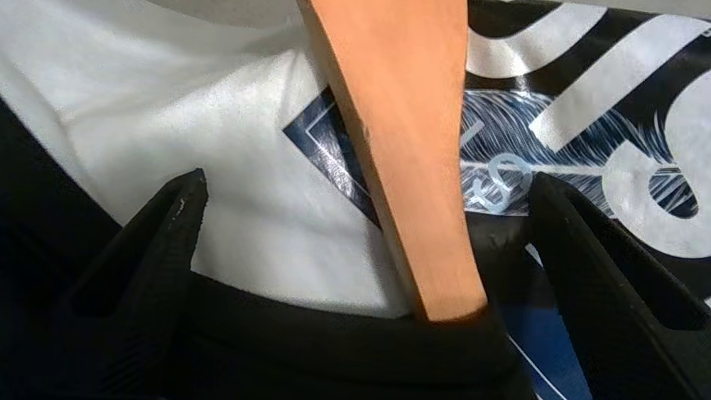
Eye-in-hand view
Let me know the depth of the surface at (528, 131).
~0.110 meters

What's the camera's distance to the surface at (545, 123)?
~0.109 meters

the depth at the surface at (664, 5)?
~0.668 meters

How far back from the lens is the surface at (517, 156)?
~0.110 meters

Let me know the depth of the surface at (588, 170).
~0.112 meters

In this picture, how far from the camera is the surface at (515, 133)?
~0.110 meters

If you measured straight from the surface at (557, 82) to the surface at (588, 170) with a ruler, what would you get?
~0.022 meters

